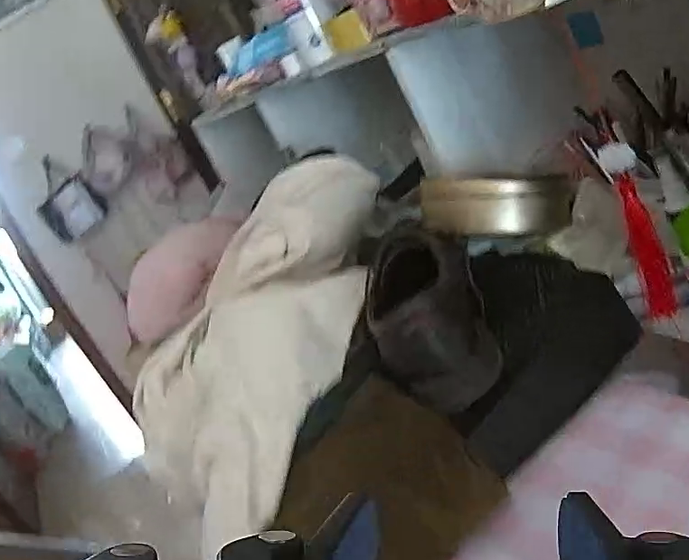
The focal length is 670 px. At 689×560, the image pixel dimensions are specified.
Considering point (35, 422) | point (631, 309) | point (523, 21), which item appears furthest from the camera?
point (35, 422)

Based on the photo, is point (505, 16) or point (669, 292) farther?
point (669, 292)

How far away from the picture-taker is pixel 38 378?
116.55 inches

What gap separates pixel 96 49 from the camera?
7.488 ft

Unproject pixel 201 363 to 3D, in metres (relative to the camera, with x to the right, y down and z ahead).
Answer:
(-0.137, 0.076, 0.629)

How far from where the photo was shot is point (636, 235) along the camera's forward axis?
1.459ft

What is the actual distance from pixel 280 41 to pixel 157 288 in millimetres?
485

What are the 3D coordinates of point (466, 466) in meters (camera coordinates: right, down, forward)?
(0.079, 0.123, 0.429)

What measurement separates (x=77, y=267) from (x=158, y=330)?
1.426 m

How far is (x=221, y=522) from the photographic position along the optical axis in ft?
1.736

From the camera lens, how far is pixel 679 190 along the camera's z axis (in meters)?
0.555

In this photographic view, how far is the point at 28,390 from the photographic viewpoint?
2.935 meters

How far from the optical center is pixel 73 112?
2291 millimetres

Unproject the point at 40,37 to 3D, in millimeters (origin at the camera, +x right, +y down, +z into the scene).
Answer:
(-1135, -890, 2184)

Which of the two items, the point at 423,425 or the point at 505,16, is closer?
the point at 505,16

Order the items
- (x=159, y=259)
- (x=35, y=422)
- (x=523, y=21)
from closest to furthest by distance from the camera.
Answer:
(x=523, y=21), (x=159, y=259), (x=35, y=422)

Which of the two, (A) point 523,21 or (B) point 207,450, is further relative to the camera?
(A) point 523,21

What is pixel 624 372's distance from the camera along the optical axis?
0.531 metres

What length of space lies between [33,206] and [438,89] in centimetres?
204.6

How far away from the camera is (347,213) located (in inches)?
27.52

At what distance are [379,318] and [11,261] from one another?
2355mm

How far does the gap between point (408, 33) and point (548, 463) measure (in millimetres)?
408

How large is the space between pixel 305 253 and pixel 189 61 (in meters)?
1.446
